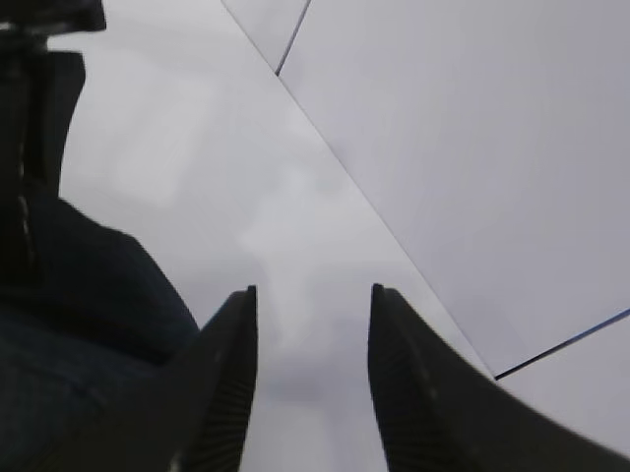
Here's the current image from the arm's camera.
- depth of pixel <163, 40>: 525 millimetres
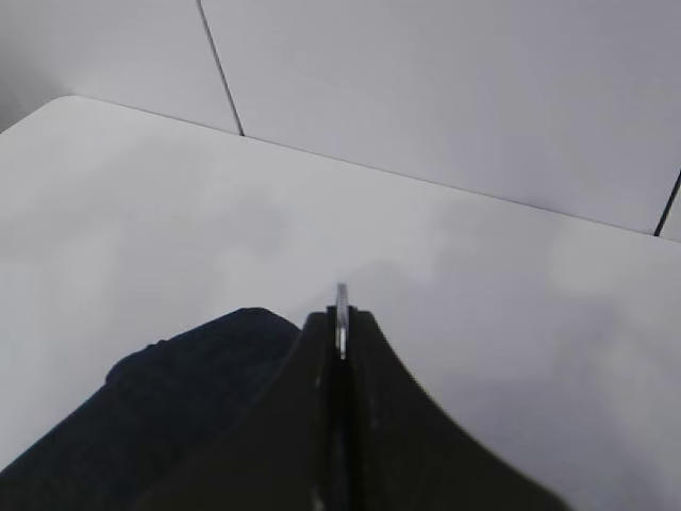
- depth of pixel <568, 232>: 414 millimetres
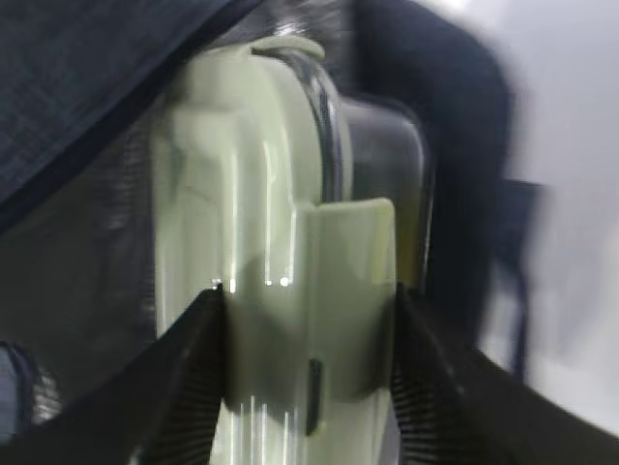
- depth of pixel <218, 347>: 101 millimetres
